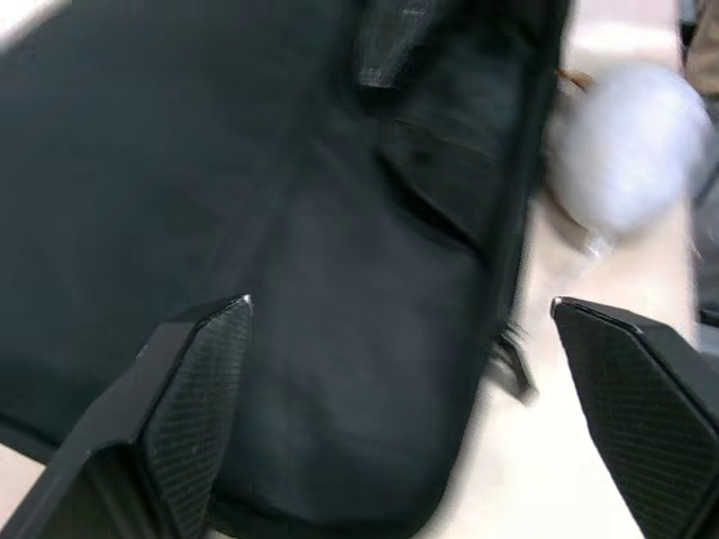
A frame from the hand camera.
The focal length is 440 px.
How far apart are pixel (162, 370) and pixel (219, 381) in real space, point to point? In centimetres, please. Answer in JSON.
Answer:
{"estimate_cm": 1.5}
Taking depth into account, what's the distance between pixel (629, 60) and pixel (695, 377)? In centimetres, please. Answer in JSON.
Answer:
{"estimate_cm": 23.1}
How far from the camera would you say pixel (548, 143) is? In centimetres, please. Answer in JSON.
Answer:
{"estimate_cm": 21.0}
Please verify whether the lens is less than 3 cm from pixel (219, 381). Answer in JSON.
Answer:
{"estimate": false}
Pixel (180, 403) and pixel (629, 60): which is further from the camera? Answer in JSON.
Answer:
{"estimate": "pixel (629, 60)"}
